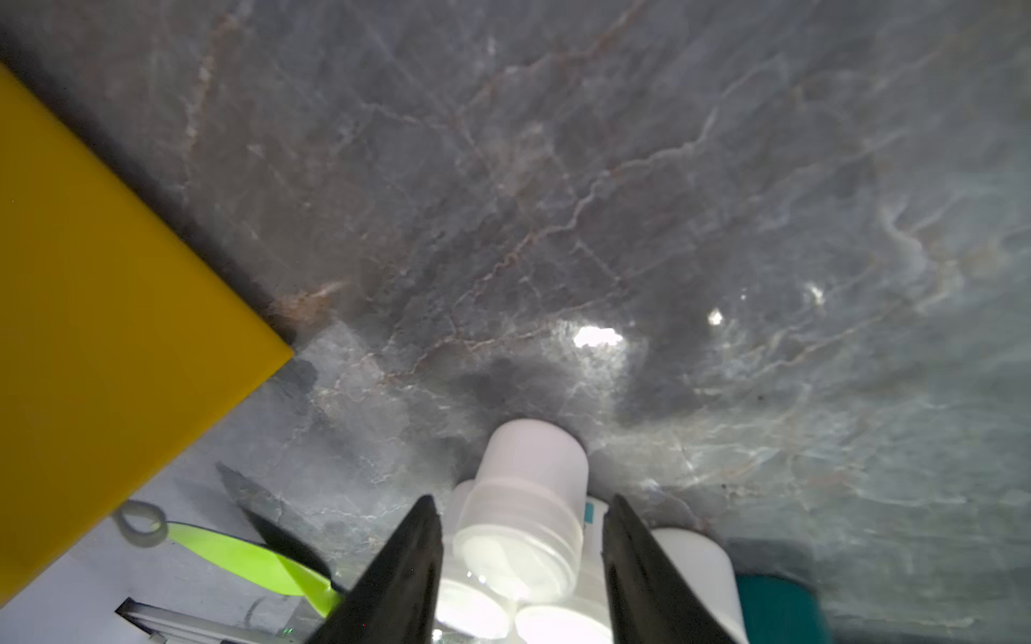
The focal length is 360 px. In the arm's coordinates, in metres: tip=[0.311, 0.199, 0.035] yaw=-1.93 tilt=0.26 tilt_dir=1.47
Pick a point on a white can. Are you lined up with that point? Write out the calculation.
White can: at (699, 560)
Spot straight below the gripper: (518, 521)
Gap right in the image ≈ 0.053 m
Gap up in the image ≈ -0.026 m
Image right, in the arm's axes = (cos(yaw), sin(yaw)) = (cos(-1.93), sin(-1.93)) = (-0.352, -0.936)
Image up, in the arm's axes = (-sin(yaw), cos(yaw)) = (0.936, -0.352)
Move = gap right × image right + gap up × image up = 0.053 × (-0.352, -0.936) + (-0.026) × (0.936, -0.352) = (-0.043, -0.040) m
Goal = tip + move = (0.311, 0.199) + (-0.043, -0.040) = (0.268, 0.159) m
Distance to move = √((-0.043)² + (-0.040)²) = 0.059 m
Lined up (within 0.02 m)? 0.059 ≥ 0.02, so no
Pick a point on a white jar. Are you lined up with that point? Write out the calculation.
White jar: at (521, 528)
Spot straight below the gripper: (518, 521)
Gap right in the image ≈ 0.002 m
Gap up in the image ≈ 0.006 m
Image right, in the arm's axes = (cos(yaw), sin(yaw)) = (cos(-1.93), sin(-1.93)) = (-0.352, -0.936)
Image up, in the arm's axes = (-sin(yaw), cos(yaw)) = (0.936, -0.352)
Move = gap right × image right + gap up × image up = 0.002 × (-0.352, -0.936) + 0.006 × (0.936, -0.352) = (0.005, -0.004) m
Goal = tip + move = (0.311, 0.199) + (0.005, -0.004) = (0.316, 0.195) m
Distance to move = √(0.005² + (-0.004)²) = 0.006 m
Lined up (within 0.02 m)? 0.006 < 0.02, so yes
